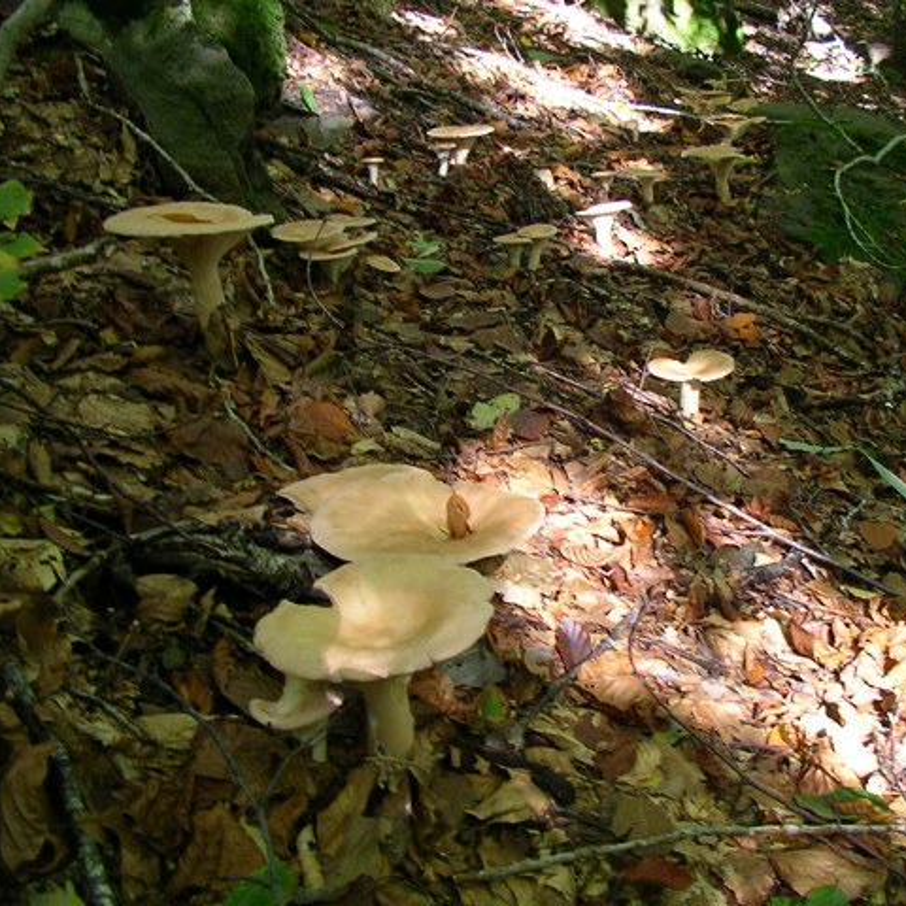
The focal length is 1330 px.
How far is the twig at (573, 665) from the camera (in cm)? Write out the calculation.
Opposite edges: (506, 738), (641, 603)
Real size ≈ 17.3 cm
Size in the image = √((641 − 506)² + (738 − 603)²) = 191 px
Depth = focal length × real size ÷ size in the image = 1330 × 17.3 ÷ 191 = 120.5 cm
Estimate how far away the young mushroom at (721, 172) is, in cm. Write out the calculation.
Opposite edges: (683, 150), (730, 203)
Real size ≈ 13.9 cm
Size in the image = √((730 − 683)² + (203 − 150)²) = 71 px
Depth = focal length × real size ÷ size in the image = 1330 × 13.9 ÷ 71 = 260.4 cm
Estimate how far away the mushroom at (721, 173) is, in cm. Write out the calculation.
Opposite edges: (684, 150), (730, 203)
Real size ≈ 13.9 cm
Size in the image = √((730 − 684)² + (203 − 150)²) = 70 px
Depth = focal length × real size ÷ size in the image = 1330 × 13.9 ÷ 70 = 264.1 cm
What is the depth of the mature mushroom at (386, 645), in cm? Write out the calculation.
Opposite edges: (253, 631), (486, 631)
Real size ≈ 17.7 cm
Size in the image = 486 − 253 = 233 px
Depth = focal length × real size ÷ size in the image = 1330 × 17.7 ÷ 233 = 101.0 cm
